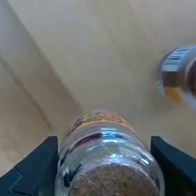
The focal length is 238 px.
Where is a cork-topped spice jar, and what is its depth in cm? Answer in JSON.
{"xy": [108, 181], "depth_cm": 7.0}
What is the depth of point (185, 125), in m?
0.172
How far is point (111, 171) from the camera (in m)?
0.070
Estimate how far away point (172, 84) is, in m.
0.147
